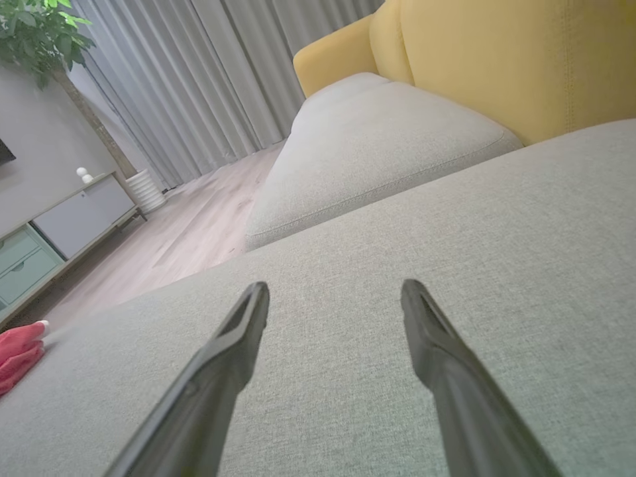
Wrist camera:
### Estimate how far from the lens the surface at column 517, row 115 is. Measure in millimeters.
588 mm

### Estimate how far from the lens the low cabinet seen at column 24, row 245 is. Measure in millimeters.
1997 mm

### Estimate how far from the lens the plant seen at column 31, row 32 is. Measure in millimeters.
2616 mm

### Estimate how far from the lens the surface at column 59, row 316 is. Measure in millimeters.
1821 mm

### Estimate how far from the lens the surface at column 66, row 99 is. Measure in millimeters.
3174 mm

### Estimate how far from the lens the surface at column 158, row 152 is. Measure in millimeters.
3929 mm

